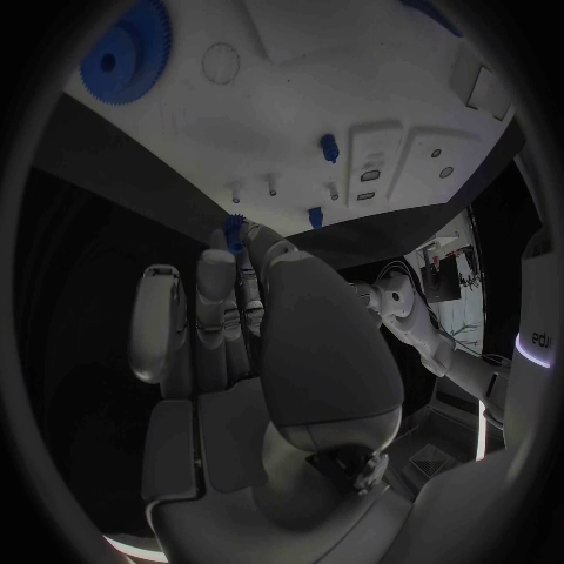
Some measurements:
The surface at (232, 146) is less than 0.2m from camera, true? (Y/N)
Y.
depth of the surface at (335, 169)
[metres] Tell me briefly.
About 0.155m.
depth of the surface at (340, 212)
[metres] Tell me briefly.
I'd estimate 0.240m.
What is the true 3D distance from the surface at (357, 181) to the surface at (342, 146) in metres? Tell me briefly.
Somewhere around 0.051m.
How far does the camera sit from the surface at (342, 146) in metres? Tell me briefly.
0.126m.
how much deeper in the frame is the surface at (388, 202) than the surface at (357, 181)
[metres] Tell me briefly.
0.045m, approximately.
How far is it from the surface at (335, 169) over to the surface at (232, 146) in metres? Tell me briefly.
Straight line: 0.113m.
